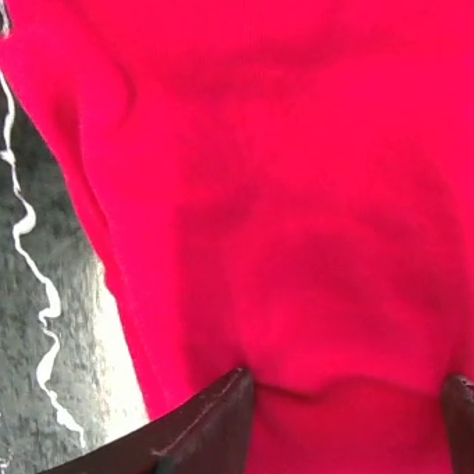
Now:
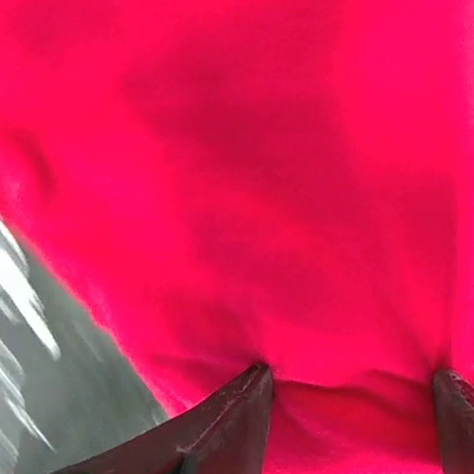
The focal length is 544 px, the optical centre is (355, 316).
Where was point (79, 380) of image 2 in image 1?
out of view
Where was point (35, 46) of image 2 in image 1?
out of view
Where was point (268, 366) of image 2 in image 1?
moved
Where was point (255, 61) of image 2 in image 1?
out of view
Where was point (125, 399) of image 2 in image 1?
out of view
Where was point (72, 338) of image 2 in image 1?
out of view
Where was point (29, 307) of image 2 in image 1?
out of view
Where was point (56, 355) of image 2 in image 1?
out of view
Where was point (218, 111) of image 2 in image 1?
out of view
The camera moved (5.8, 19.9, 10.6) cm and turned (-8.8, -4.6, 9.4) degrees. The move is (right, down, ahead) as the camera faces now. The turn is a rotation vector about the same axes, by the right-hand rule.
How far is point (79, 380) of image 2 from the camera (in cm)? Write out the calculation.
In image 1: out of view, so can't triangulate
Depth ≈ 15.4 cm
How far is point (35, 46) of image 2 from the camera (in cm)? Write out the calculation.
In image 1: out of view, so can't triangulate
Depth ≈ 10.9 cm
